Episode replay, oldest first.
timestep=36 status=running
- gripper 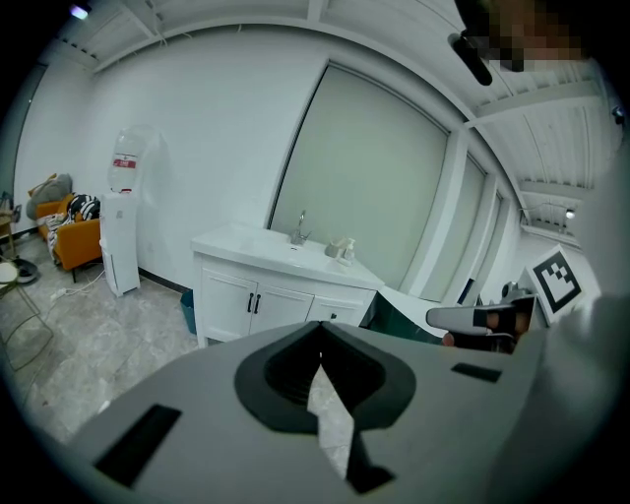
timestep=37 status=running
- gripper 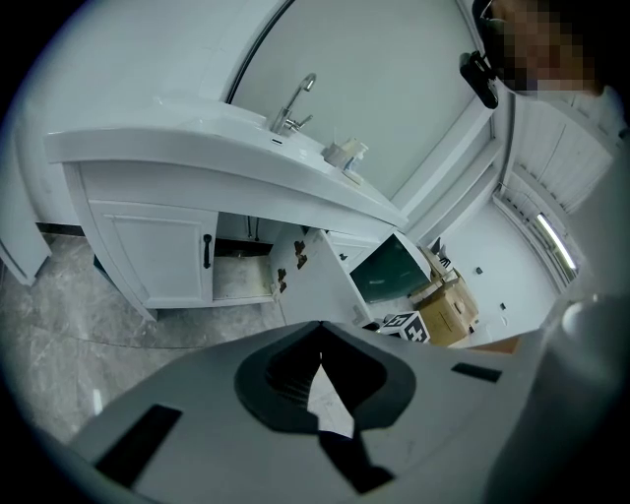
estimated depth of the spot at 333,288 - 39.2cm
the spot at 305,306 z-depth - 48.7cm
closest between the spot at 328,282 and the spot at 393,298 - the spot at 328,282
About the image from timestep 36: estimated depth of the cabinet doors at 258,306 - 72.2cm
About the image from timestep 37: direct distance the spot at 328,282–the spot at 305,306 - 14.6cm
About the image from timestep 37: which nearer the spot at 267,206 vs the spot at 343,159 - the spot at 267,206
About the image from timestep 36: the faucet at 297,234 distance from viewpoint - 106.3cm
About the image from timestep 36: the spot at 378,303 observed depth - 101.9cm
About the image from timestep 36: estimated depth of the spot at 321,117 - 102.1cm
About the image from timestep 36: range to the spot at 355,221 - 131.4cm
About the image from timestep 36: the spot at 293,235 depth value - 108.1cm
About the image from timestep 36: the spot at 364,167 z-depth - 118.8cm
